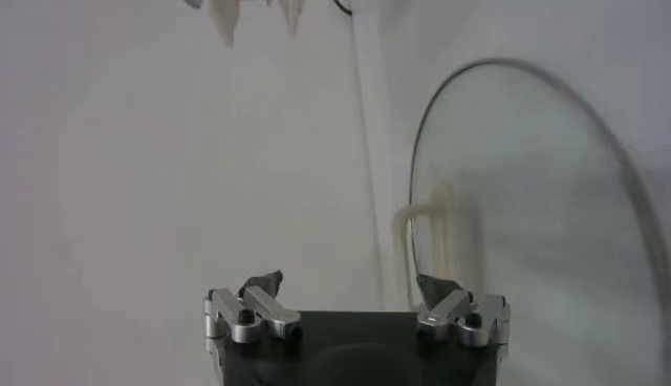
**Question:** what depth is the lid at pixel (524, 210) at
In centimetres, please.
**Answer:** Maybe 22.9 centimetres.

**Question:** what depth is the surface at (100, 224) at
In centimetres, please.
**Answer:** Maybe 55.3 centimetres.

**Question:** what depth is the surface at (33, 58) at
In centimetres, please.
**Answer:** Maybe 53.8 centimetres.

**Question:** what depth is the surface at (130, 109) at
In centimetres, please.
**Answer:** Maybe 55.6 centimetres.

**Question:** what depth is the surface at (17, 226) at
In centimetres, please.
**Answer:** Maybe 53.8 centimetres.

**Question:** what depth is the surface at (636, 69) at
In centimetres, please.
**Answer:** Maybe 15.0 centimetres.

